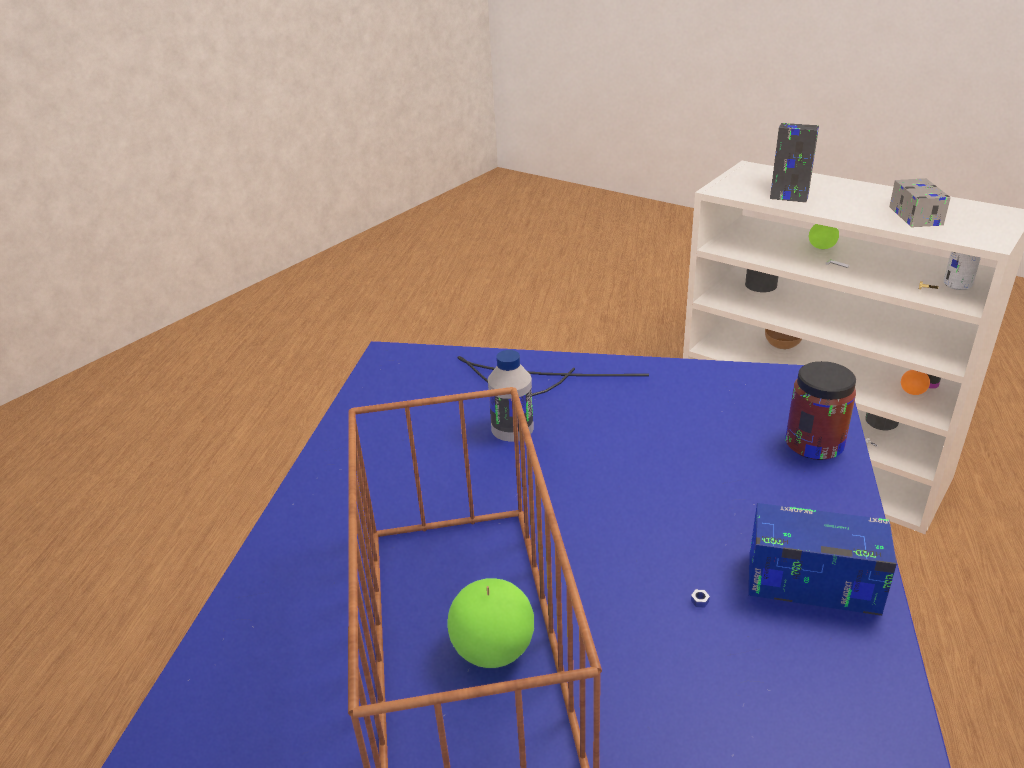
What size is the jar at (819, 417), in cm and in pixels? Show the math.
Real span ≈ 12.1 cm
Edge pixels: (811, 458), (830, 362)
Span in pixels = √((830 - 811)² + (458 - 362)²) = 98 px
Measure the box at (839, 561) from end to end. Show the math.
Real span ≈ 13.5 cm
Edge pixels: (750, 548), (894, 569)
Span in pixels = √((894 - 750)² + (569 - 548)²) = 146 px
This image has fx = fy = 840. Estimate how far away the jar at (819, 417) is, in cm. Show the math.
Depth = focal length · real span / span in pixels = 840 · 12.1 / 98 = 103.7 cm
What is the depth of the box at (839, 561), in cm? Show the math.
Depth = focal length · real span / span in pixels = 840 · 13.5 / 146 = 77.7 cm
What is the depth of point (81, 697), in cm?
193.7
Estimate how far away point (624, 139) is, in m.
4.248
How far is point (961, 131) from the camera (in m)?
3.303
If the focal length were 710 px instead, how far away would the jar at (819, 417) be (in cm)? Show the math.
Depth = focal length · real span / span in pixels = 710 · 12.1 / 98 = 87.7 cm
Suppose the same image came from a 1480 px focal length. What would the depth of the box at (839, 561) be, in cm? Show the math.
Depth = focal length · real span / span in pixels = 1480 · 13.5 / 146 = 136.8 cm
